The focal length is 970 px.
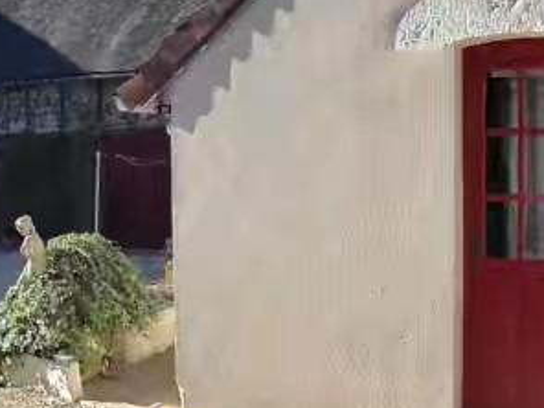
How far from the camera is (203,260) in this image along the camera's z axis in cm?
578

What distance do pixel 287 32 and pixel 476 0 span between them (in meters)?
1.10

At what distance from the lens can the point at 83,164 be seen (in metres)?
19.8

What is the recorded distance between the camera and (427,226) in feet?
16.9

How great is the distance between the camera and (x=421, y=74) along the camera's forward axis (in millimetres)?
5150

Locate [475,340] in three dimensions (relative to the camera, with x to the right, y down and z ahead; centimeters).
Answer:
(113, 76, 534)

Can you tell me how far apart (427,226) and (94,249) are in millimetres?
3597

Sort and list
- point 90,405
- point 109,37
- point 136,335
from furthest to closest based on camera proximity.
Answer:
point 109,37 > point 136,335 > point 90,405

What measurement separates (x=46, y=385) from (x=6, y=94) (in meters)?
14.6

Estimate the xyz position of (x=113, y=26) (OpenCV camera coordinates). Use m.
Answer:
(-3.24, -3.64, 20.05)

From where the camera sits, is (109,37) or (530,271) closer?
(530,271)

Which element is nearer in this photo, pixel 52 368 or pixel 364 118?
pixel 364 118

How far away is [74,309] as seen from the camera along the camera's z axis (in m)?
7.41

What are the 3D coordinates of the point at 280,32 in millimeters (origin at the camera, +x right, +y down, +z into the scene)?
(48, -976, 5477)

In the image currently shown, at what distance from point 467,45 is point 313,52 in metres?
0.87

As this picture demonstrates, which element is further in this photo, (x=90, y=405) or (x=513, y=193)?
(x=90, y=405)

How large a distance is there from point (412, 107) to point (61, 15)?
688 inches

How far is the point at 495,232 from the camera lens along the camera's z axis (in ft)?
17.4

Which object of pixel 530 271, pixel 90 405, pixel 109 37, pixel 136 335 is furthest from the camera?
pixel 109 37

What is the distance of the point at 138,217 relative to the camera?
63.7 ft

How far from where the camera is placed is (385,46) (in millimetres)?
5228

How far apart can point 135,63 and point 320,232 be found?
13836mm

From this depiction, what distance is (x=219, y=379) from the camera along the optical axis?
18.9 feet
